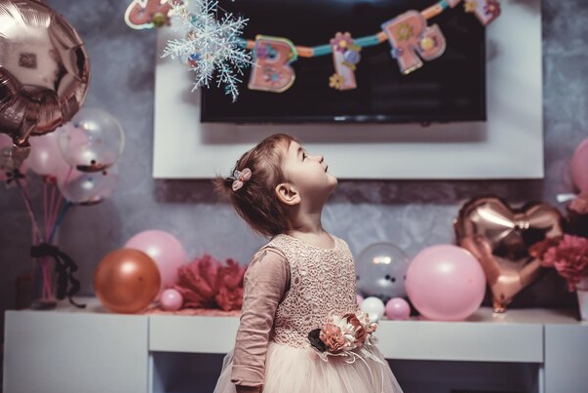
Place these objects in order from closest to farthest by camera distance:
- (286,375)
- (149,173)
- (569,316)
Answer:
(286,375), (569,316), (149,173)

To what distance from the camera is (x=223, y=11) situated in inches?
64.2

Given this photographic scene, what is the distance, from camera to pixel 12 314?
7.26 feet

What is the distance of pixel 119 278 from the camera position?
2.09 m

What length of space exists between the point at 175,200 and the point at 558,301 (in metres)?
1.70

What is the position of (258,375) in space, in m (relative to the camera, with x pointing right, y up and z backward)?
(-0.08, -0.40, -1.32)

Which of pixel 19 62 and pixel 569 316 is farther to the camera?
pixel 569 316

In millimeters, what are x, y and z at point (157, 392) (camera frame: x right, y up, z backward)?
(-512, -735, -2199)

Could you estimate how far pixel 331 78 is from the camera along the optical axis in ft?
7.69

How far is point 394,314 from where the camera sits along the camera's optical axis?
2.10 meters

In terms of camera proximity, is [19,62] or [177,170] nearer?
[19,62]

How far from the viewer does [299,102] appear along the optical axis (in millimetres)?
2362

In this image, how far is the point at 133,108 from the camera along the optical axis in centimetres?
267

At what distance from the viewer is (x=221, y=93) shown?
2333 millimetres

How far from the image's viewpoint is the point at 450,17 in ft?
7.56

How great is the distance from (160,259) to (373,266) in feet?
2.73

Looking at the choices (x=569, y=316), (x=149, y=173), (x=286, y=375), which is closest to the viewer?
(x=286, y=375)

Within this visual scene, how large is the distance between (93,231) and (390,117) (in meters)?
1.42

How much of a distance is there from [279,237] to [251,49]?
1.09 meters

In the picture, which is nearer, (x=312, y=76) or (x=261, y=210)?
(x=261, y=210)

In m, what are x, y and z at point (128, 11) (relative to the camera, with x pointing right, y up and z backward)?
(-0.58, 0.64, -2.04)

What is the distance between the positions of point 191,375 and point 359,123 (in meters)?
1.29

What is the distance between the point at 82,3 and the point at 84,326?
4.87ft
